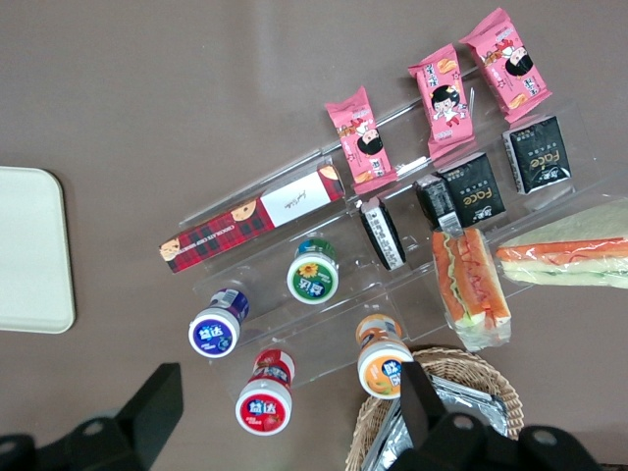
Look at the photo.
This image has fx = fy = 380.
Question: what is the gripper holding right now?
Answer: nothing, it looks empty

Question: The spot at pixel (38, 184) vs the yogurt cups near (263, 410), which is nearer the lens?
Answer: yogurt cups near (263, 410)

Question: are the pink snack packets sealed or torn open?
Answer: sealed

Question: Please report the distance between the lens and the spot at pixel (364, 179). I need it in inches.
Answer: 19.0

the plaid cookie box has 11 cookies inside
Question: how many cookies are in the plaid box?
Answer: 11 cookies

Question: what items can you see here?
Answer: pink snack packets, small bottles, black boxes, a plaid cookie box, sandwiches, a wicker basket with silver packets, a clear rack, a white tray

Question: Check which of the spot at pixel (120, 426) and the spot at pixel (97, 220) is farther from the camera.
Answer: spot at pixel (97, 220)

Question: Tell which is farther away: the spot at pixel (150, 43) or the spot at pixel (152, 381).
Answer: spot at pixel (150, 43)

